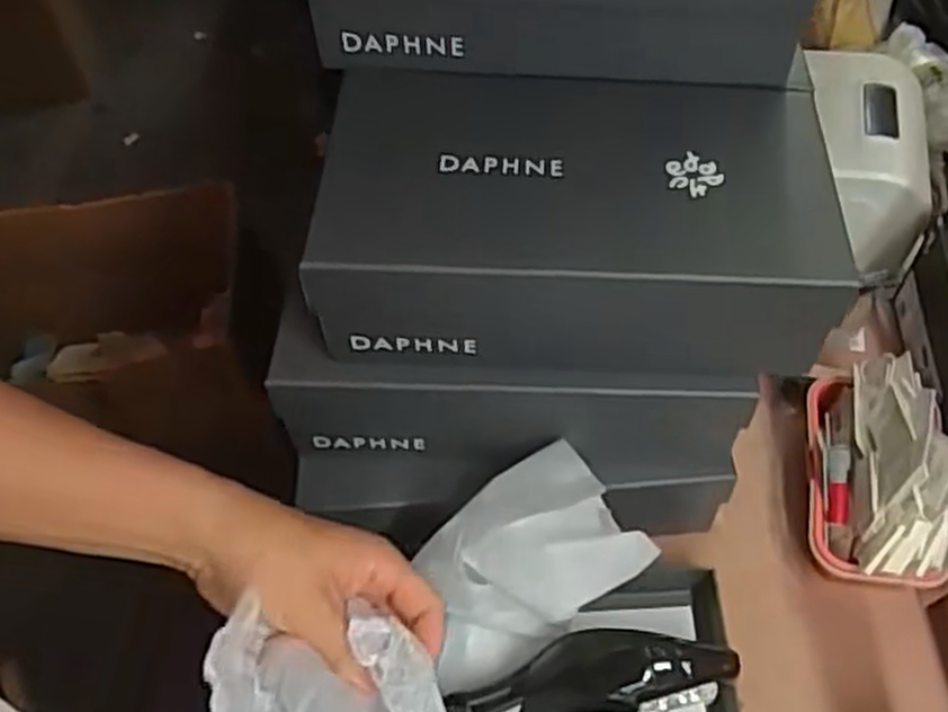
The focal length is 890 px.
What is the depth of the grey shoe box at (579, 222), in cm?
55.1
